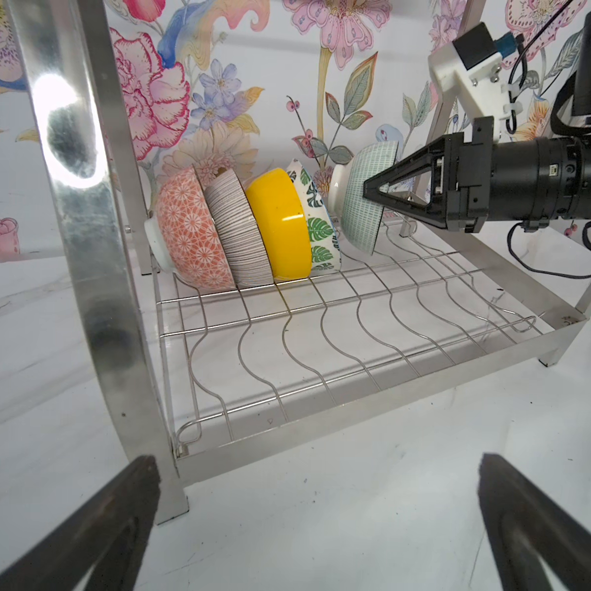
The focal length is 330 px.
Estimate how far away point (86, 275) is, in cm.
12.7
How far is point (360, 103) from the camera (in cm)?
50.3
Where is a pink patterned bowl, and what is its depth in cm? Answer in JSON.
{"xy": [184, 220], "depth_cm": 26.6}
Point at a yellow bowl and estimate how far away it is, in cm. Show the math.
Pixel: (273, 198)
Edge pixels: (260, 233), (304, 218)
Span in the image = √((304 − 260)² + (233 − 218)²) = 46 px
Physical span ≈ 4.2 cm
Depth = focal length × physical span / span in the image = 330 × 4.2 / 46 = 30.1 cm
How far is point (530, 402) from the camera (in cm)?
31.3
